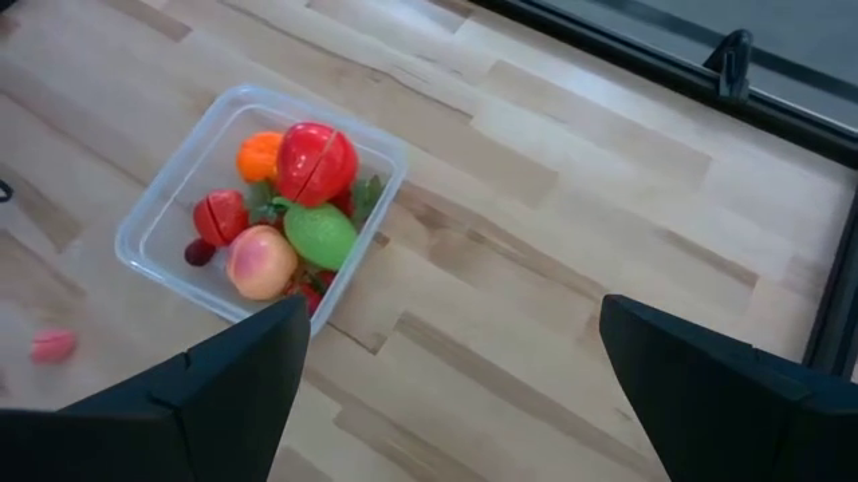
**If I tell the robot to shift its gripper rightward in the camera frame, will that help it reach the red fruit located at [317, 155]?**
no

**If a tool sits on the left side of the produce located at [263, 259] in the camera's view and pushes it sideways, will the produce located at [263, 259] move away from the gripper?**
no

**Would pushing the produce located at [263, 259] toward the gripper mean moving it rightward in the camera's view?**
yes

